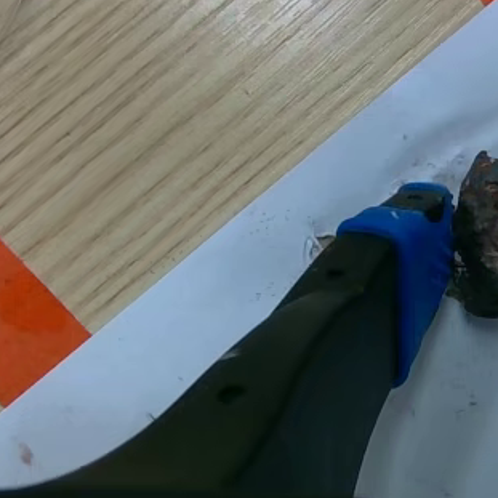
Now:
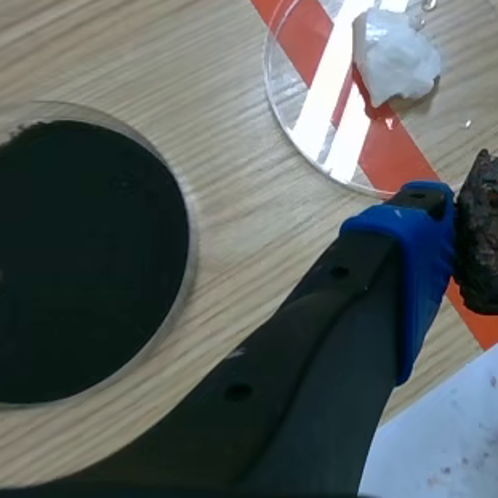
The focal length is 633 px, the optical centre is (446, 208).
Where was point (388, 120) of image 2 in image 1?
out of view
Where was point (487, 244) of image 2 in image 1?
moved
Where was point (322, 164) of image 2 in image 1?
out of view
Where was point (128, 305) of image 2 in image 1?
out of view
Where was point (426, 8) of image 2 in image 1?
out of view
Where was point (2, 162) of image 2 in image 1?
out of view
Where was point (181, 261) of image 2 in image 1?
out of view
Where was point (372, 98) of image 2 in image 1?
out of view
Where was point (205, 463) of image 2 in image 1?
on the gripper
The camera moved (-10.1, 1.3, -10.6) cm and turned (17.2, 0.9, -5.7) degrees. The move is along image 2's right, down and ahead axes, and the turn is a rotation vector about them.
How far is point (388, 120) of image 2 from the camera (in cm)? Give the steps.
Same point in image 1: out of view, so can't triangulate
Depth ≈ 21.8 cm
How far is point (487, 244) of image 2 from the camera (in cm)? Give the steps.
Same point in image 1: it moved, so can't triangulate
Depth ≈ 13.0 cm
